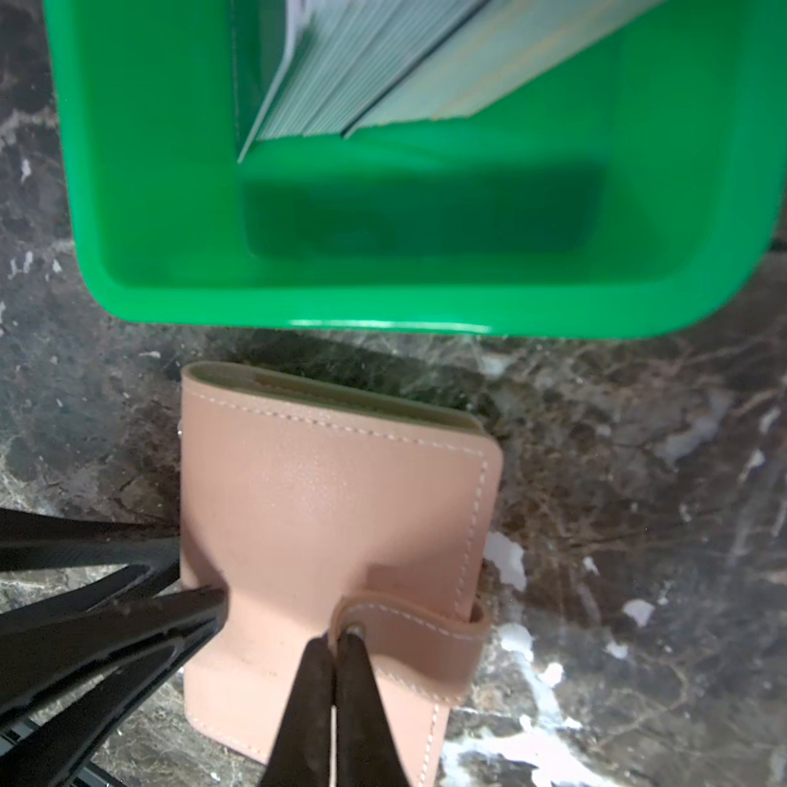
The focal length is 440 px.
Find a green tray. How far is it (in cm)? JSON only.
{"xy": [581, 211], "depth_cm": 8.2}
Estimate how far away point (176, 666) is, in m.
0.116
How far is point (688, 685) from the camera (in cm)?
9.5
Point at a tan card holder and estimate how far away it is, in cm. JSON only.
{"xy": [341, 484], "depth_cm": 9.5}
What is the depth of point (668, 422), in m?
0.086
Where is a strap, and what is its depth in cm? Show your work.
Pixel: (423, 648)
Opposite edges: (334, 610), (478, 659)
Apparent span = √((478 − 334)² + (659 − 610)²) = 152 px
Real span ≈ 3.3 cm
Distance = focal length × real span ÷ apparent span = 440 × 3.3 ÷ 152 = 9.6 cm
